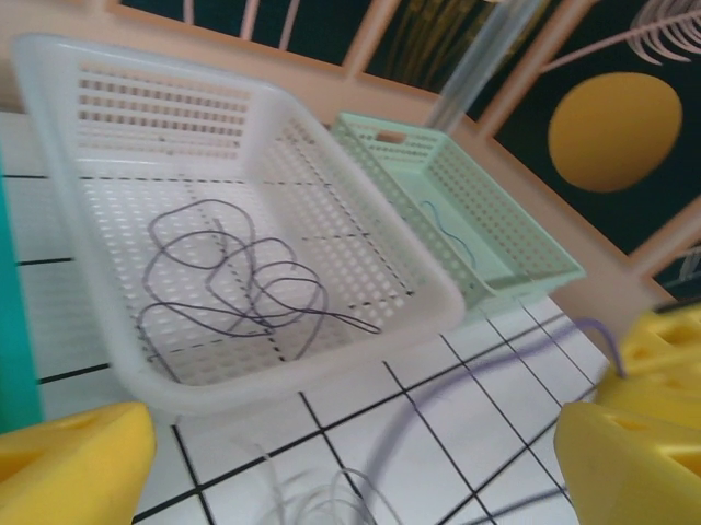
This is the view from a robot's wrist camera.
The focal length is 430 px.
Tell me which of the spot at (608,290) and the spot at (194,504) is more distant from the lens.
The spot at (608,290) is the more distant one.
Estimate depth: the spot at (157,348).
31.1 cm.
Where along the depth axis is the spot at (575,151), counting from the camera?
I'd estimate 69.2 cm.
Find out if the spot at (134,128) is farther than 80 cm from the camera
No
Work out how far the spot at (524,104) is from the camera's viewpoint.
74.4 cm, roughly.
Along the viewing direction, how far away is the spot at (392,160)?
It's roughly 72.0 cm from the lens.
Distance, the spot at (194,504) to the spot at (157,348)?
roughly 10.9 cm
